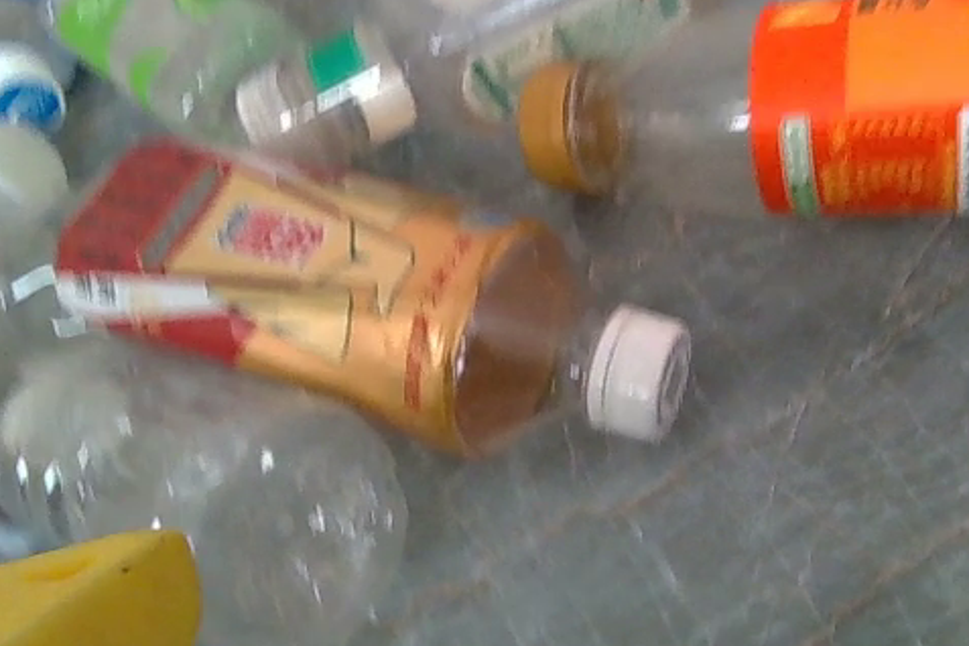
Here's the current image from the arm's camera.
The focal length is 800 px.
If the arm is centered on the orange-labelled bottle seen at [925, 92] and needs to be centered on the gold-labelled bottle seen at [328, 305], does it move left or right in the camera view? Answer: Left
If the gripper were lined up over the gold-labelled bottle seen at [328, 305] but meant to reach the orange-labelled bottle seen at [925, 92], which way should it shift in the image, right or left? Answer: Right
